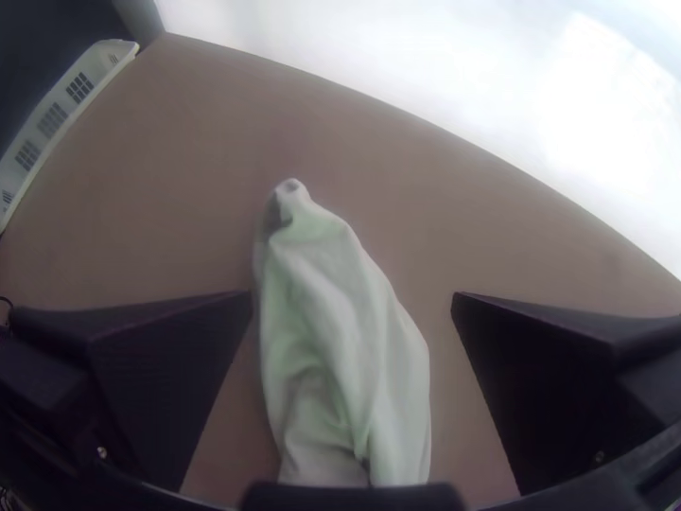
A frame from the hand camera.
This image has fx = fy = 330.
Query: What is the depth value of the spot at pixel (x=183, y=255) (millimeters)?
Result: 337 millimeters
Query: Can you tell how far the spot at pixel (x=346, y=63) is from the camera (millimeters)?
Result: 487 millimeters
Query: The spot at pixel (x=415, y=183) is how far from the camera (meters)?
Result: 0.330 meters
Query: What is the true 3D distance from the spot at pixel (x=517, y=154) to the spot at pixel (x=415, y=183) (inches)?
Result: 8.1 inches
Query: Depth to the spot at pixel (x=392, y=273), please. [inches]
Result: 12.0 inches
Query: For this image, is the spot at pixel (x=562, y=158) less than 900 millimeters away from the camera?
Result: yes
